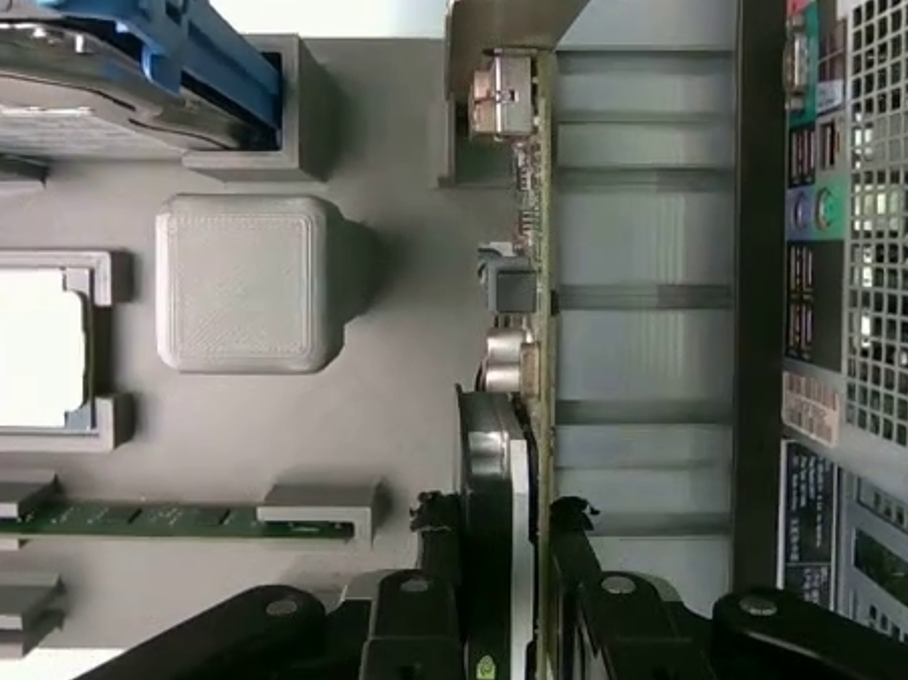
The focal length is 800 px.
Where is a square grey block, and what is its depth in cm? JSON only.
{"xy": [249, 283], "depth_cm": 12.6}
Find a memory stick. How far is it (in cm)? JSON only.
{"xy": [144, 517], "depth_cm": 25.7}
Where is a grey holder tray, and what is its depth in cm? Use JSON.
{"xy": [386, 398], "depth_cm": 27.0}
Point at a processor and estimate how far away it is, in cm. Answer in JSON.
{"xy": [15, 350], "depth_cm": 25.3}
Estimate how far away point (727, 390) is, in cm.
27.3
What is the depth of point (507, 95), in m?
0.146
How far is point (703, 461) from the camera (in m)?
0.274
